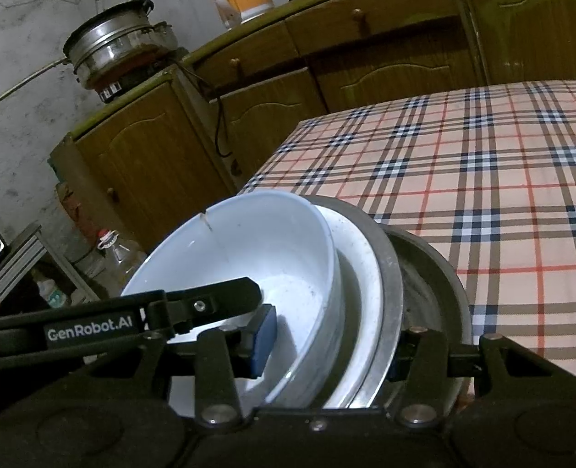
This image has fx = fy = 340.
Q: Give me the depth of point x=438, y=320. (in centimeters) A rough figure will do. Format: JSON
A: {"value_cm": 17}
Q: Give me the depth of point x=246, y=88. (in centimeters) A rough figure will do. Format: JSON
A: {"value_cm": 84}
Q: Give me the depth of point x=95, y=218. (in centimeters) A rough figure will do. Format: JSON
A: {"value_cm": 128}
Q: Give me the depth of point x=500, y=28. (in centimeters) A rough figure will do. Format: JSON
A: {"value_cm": 45}
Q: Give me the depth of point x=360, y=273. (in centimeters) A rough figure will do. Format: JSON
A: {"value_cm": 12}
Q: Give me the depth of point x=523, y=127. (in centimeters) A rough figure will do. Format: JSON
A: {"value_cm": 30}
